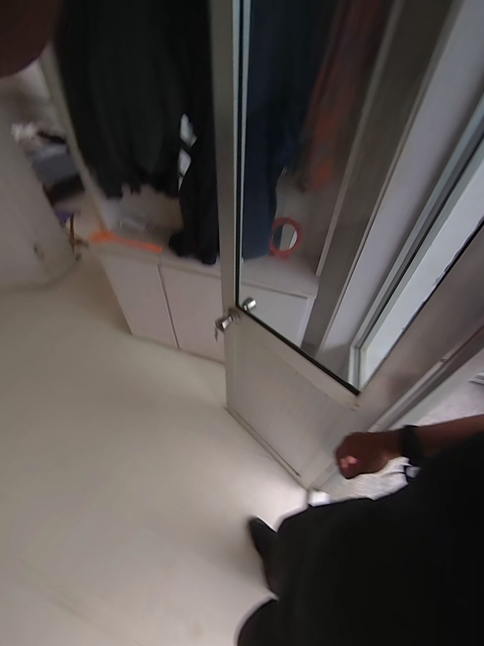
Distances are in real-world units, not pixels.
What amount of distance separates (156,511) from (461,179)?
5.733ft

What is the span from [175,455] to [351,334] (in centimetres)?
114.3

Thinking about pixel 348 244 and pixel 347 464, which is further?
pixel 348 244

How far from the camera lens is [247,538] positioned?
3.874 feet

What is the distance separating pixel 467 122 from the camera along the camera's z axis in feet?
2.001

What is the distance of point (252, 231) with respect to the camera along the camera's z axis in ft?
4.037

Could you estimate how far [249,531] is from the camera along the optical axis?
3.911ft

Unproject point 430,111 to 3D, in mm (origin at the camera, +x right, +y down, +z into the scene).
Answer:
(514, -575, 708)

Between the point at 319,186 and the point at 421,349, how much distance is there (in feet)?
2.897

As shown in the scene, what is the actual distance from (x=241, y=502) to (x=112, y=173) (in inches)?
65.86

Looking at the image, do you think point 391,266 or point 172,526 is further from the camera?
point 172,526

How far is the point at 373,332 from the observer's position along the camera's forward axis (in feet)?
3.903

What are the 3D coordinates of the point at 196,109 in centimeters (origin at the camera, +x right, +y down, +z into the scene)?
(-15.6, -72.5, 88.4)

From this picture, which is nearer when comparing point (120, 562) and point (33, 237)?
point (120, 562)

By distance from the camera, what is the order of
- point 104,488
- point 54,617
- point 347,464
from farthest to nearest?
point 104,488, point 54,617, point 347,464

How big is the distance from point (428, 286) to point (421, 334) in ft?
2.070

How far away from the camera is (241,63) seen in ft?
1.524

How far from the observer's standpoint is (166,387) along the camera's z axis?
167.0 cm

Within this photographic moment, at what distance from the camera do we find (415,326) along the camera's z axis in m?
0.503

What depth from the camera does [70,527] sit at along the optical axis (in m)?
1.153

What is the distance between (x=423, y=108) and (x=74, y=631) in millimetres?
2035

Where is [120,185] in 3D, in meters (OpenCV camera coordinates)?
(-0.590, -0.663, 1.258)

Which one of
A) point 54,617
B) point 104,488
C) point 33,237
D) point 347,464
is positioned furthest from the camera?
point 33,237
